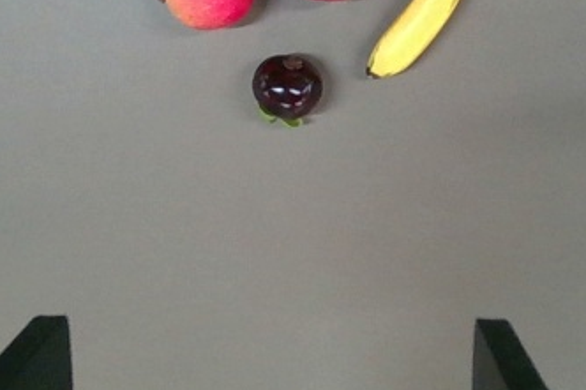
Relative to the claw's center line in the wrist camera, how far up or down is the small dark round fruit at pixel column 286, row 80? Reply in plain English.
On the wrist cam picture, the small dark round fruit at pixel column 286, row 80 is away from where the fingers aim, vertically, by 0.038 m up.
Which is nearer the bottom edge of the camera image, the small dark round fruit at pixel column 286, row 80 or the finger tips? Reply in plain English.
The finger tips are closer to the bottom edge than the small dark round fruit at pixel column 286, row 80.
